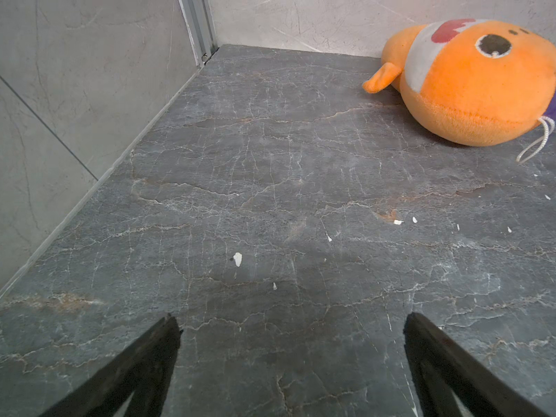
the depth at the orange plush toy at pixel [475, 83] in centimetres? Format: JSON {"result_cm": 16.4}
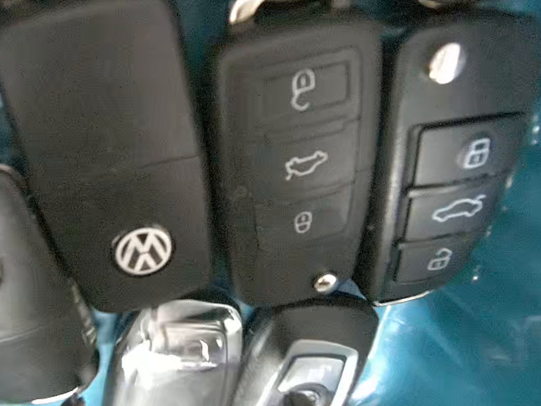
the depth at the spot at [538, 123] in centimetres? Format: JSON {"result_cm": 9.6}
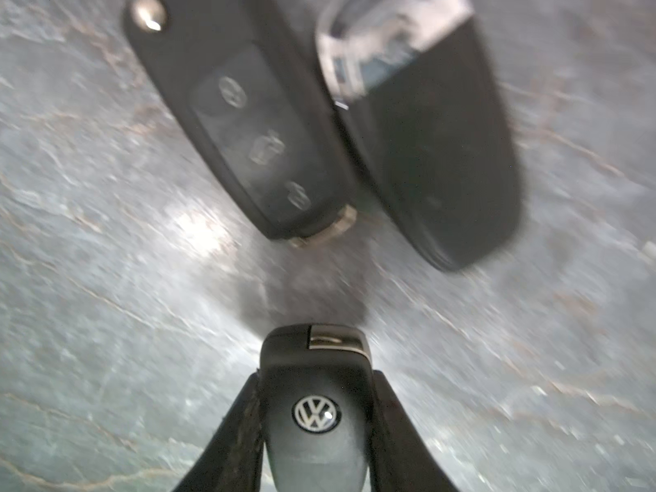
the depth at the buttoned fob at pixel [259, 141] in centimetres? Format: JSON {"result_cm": 6.6}
